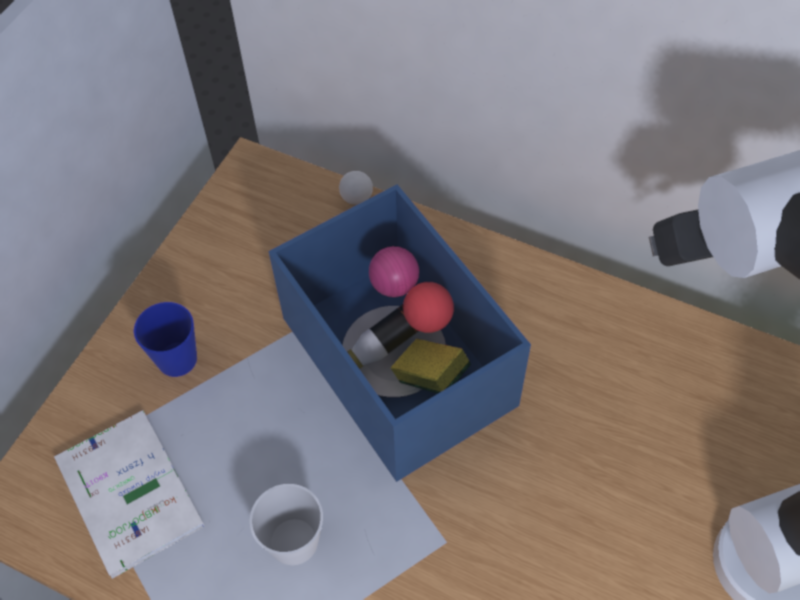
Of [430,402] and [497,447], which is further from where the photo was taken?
[497,447]

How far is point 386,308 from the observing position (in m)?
1.425

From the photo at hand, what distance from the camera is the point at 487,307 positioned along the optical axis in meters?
1.268

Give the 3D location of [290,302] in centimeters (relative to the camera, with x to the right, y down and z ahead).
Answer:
(-14.7, 0.3, 133.9)

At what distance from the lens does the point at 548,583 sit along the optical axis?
48.62 inches

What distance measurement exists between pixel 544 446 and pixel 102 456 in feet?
1.920

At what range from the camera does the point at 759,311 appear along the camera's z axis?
4.867 feet

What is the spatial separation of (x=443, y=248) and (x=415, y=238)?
0.281 ft

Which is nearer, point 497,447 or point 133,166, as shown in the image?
point 497,447

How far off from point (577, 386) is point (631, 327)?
5.00 inches

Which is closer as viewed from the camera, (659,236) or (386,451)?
(659,236)

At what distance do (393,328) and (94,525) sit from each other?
1.510ft

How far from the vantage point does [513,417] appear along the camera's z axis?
1356 millimetres

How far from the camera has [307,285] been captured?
4.600 feet

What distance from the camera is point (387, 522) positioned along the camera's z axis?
128.0 centimetres

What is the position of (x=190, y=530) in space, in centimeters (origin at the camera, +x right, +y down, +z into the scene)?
(-26.6, 29.3, 127.2)

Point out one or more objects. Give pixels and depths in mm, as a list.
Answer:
- sponge (430, 366): 1318 mm

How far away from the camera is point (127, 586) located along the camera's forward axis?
4.073 ft
